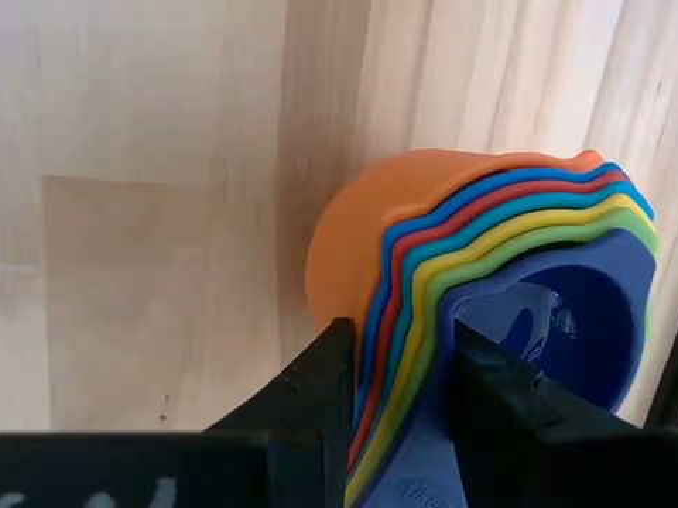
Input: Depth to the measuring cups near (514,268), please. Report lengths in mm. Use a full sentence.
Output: The depth of the measuring cups near (514,268) is 92mm.
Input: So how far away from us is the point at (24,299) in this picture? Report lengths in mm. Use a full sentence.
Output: Seen from the camera, the point at (24,299) lies at a depth of 139mm.
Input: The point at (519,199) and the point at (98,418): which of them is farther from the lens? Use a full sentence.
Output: Of the point at (519,199) and the point at (98,418), the one with the larger depth is the point at (98,418).
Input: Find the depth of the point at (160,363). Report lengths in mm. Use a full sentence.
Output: The estimated depth of the point at (160,363) from the camera is 161mm.
